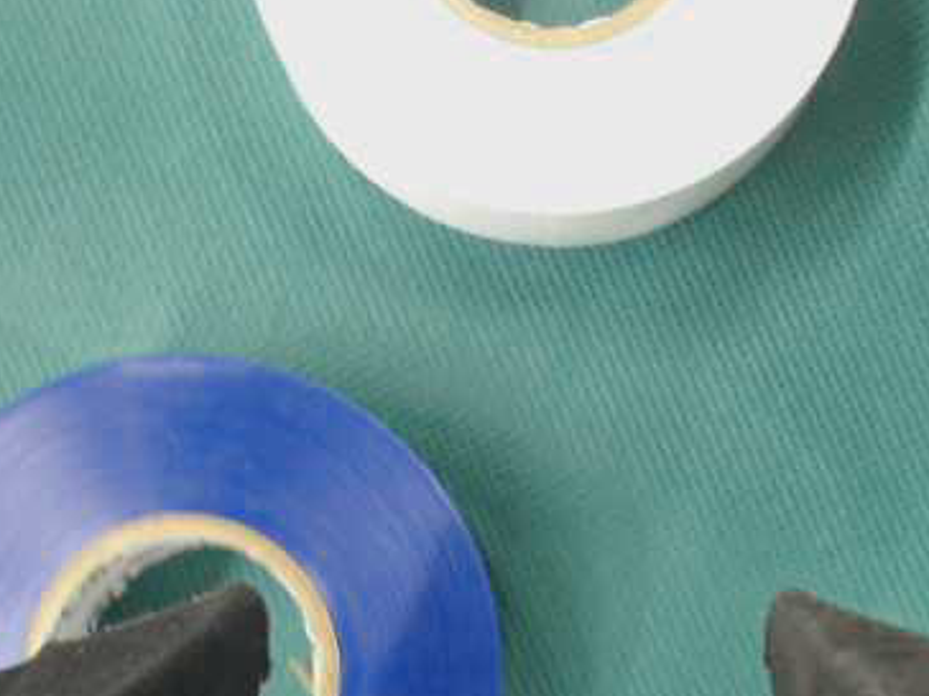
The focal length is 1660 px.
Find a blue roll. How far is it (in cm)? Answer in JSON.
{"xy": [121, 467], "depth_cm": 19.4}
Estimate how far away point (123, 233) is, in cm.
21.3
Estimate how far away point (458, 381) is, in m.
0.213
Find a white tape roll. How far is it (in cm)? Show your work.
Pixel: (590, 131)
Opposite edges: (299, 91), (807, 91)
Span in the image = 807 − 299 = 508 px
Physical span ≈ 6.0 cm
Depth = focal length × physical span / span in the image = 1660 × 6.0 / 508 = 19.6 cm
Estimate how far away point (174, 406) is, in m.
0.195
